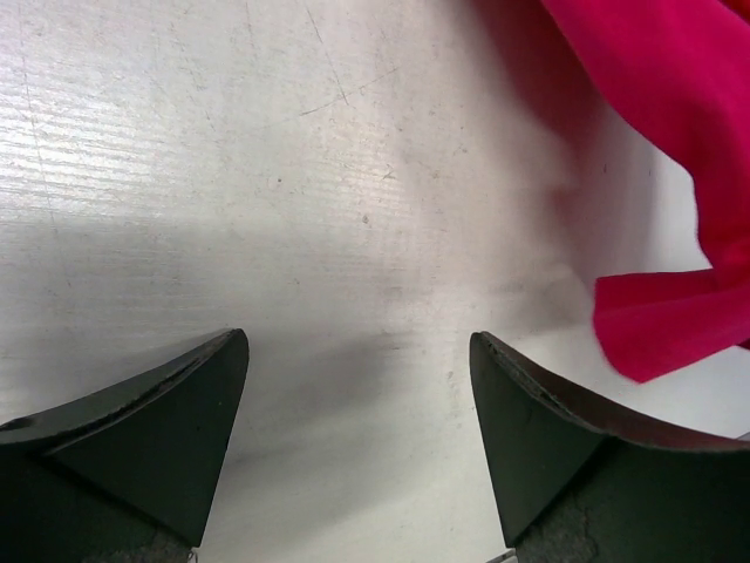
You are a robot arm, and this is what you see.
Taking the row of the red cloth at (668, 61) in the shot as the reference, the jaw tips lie below it.
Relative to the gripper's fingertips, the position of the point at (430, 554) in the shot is lower.
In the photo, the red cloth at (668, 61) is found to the right of the gripper.
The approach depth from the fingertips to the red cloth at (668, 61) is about 74 mm.
